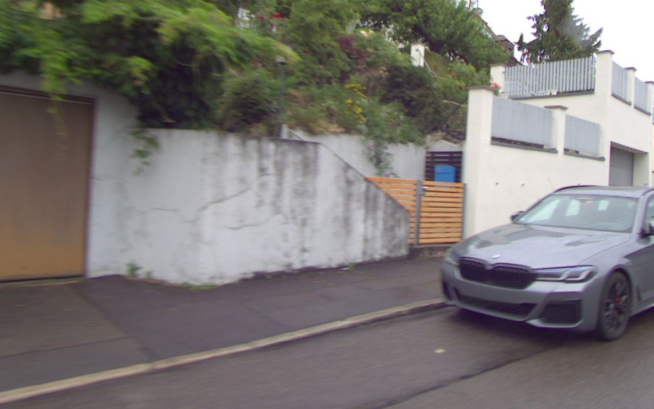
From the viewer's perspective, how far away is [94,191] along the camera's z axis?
745 centimetres

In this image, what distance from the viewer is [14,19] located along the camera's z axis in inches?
258

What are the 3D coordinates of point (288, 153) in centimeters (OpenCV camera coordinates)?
(-54, -71, 784)

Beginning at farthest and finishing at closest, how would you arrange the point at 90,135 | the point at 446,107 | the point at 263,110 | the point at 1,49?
1. the point at 446,107
2. the point at 263,110
3. the point at 90,135
4. the point at 1,49

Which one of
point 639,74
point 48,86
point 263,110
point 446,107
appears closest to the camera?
point 48,86

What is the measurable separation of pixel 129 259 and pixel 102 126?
1.75 metres

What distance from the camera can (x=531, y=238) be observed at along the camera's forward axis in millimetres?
5756

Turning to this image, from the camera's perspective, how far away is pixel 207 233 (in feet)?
23.5

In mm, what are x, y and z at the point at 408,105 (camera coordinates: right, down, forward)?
(1804, -2094, 11813)

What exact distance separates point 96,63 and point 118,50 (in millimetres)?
604

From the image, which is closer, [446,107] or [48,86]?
[48,86]

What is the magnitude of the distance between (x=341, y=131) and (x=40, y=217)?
496cm

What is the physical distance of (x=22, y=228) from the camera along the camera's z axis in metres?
6.97

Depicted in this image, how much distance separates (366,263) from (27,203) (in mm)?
4745

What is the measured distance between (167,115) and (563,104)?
8763 millimetres

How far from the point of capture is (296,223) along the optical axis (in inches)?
313

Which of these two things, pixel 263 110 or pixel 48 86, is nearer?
pixel 48 86

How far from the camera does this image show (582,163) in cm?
1289

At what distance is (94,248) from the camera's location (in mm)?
7475

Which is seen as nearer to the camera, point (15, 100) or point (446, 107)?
point (15, 100)

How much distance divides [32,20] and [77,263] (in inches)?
117

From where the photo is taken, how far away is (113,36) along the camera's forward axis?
6732mm

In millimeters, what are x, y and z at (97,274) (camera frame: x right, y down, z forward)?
(-3043, 894, 7531)
